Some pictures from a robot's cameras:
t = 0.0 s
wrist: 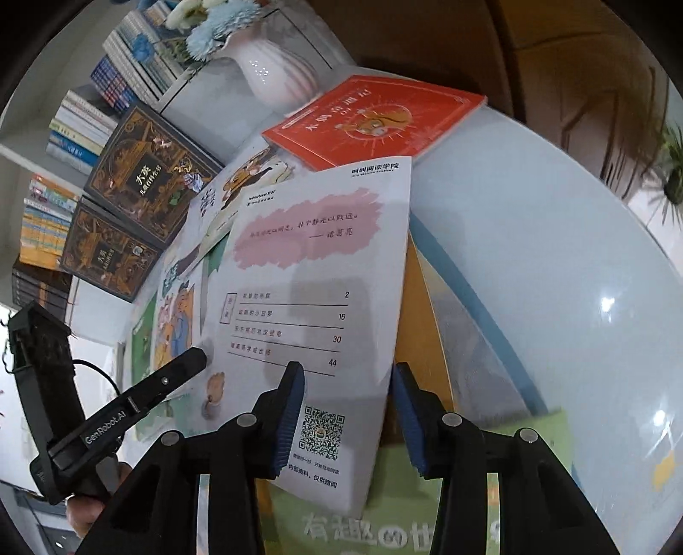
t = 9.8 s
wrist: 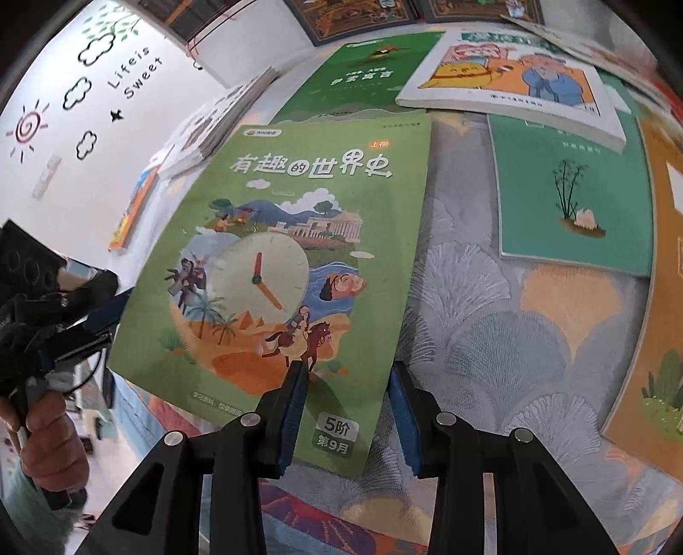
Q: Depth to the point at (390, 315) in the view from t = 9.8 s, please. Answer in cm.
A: ~12.1 centimetres.
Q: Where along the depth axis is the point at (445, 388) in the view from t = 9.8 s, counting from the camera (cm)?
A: ~10.4 centimetres.
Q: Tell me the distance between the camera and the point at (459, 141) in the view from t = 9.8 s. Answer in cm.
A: ~13.1 centimetres.
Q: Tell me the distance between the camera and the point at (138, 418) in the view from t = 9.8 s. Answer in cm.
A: ~20.9 centimetres.
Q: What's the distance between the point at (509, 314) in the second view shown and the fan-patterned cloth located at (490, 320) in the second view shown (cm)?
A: ~1.0 centimetres.
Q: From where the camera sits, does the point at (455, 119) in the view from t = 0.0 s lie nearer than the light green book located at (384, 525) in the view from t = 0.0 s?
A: No.
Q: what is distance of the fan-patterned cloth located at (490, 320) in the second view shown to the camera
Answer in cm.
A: ~10.3 centimetres.
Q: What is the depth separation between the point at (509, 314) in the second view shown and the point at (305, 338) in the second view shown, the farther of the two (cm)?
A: ~2.5 centimetres.
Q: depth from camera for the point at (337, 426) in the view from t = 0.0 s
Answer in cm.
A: ~12.7 centimetres.
